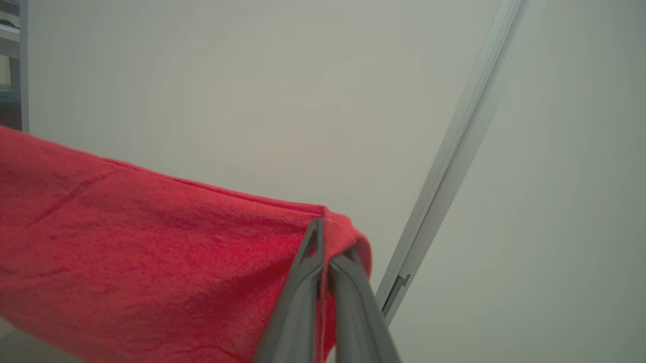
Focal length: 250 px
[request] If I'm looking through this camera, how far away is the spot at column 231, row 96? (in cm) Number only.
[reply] 42.1
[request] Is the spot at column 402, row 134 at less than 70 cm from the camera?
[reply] yes
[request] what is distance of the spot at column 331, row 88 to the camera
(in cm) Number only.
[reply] 39.6
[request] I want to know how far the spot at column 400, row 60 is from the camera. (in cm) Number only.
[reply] 37.2
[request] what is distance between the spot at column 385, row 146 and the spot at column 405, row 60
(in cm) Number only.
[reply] 12.9
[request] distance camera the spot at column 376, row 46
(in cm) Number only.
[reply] 37.1
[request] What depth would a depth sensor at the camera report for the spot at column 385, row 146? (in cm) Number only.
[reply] 41.2
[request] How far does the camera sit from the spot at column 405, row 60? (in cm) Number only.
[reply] 37.2
